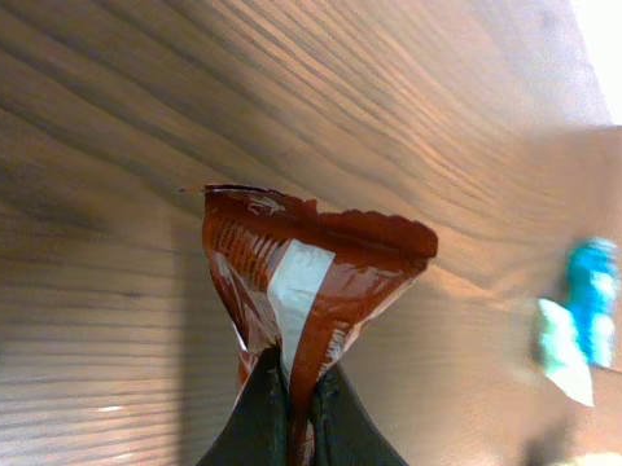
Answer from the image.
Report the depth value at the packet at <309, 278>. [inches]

3.0 inches.

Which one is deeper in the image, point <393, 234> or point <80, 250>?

Point <80, 250>.

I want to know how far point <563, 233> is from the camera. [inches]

19.0 inches.

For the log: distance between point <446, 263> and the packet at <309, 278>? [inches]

8.8 inches.

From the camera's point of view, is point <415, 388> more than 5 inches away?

Yep.

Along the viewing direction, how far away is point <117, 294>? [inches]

5.0 inches.

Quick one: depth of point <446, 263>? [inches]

11.1 inches.

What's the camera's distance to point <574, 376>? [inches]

17.8 inches.

